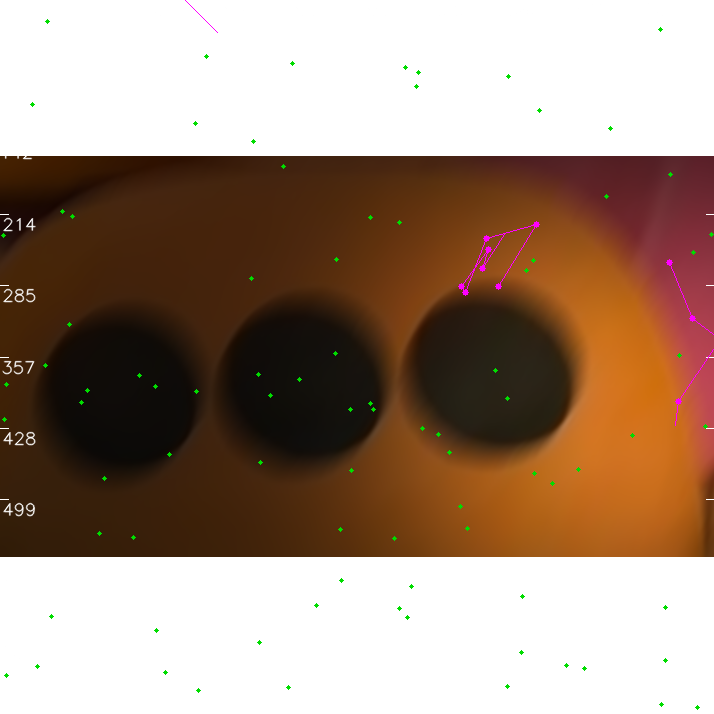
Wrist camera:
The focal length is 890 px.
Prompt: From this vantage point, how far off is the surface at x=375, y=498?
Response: about 0.088 meters

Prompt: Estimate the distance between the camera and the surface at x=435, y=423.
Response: about 0.090 meters

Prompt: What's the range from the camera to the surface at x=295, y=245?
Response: about 0.092 meters

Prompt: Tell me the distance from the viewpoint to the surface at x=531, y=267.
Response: about 0.094 meters

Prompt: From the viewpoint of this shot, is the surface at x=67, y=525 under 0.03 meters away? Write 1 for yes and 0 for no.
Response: 0

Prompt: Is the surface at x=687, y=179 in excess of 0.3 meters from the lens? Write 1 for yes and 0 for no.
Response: 0

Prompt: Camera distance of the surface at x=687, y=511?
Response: about 0.093 meters

